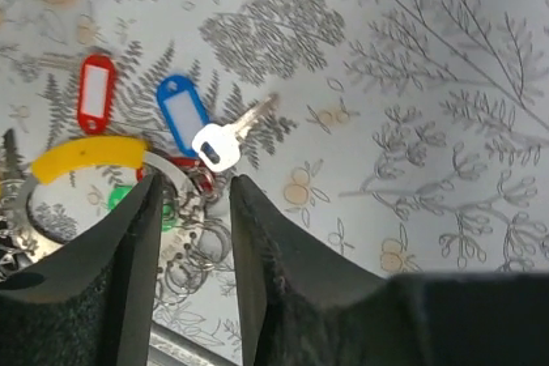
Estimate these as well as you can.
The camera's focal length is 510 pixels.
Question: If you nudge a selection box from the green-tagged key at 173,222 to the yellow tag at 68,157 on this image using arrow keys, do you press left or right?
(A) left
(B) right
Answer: (A)

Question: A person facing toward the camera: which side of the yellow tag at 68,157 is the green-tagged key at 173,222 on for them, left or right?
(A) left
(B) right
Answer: (A)

